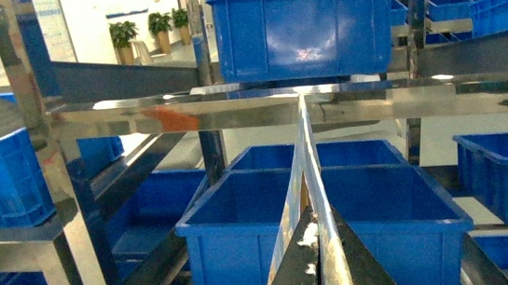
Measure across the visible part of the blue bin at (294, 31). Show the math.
Actual size ≈ 32.6 cm
Opposite edges: (217, 39), (390, 23)
Apparent size = sqrt((390 - 217)^2 + (39 - 23)^2) = 174 px
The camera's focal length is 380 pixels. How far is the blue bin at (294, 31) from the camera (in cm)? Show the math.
Distance from the camera = focal length * actual size / apparent size = 380 * 32.6 / 174 = 71.2 cm
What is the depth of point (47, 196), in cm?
62.2
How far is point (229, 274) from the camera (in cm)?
62.6
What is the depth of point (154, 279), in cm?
78.5
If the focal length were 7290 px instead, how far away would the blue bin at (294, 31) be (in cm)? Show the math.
Distance from the camera = focal length * actual size / apparent size = 7290 * 32.6 / 174 = 1365.8 cm
